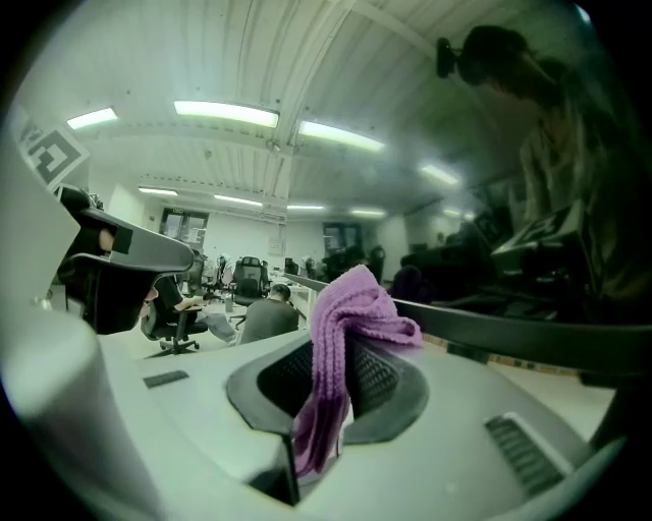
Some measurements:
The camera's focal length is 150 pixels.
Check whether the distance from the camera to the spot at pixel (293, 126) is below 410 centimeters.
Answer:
Yes
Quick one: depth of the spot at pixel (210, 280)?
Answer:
About 308 centimeters from the camera.
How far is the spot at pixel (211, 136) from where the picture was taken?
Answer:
154 centimeters.
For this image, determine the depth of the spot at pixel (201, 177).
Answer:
Estimated at 278 centimeters.
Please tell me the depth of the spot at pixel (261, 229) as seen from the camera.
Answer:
Somewhere near 480 centimeters.
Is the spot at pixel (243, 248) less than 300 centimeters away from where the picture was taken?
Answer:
No
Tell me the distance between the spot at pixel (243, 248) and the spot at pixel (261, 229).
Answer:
About 85 centimeters, straight-line.
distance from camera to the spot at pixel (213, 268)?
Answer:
About 316 centimeters from the camera.
